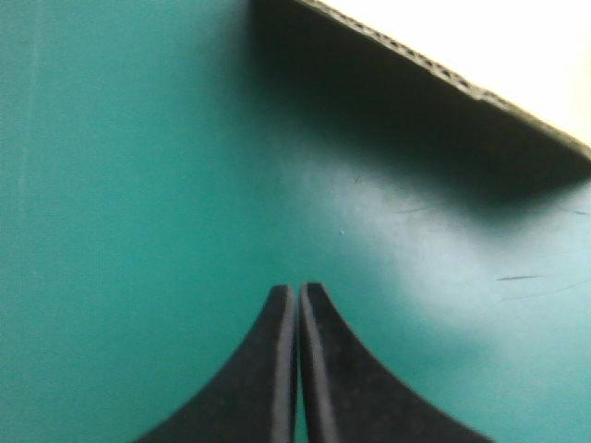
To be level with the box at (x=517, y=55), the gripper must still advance 3.2 inches.
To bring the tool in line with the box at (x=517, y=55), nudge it right.
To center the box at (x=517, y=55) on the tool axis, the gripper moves 3.3 inches to the right and 2.4 inches up.
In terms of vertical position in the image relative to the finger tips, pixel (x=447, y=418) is further down.
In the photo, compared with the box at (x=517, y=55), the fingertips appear lower.
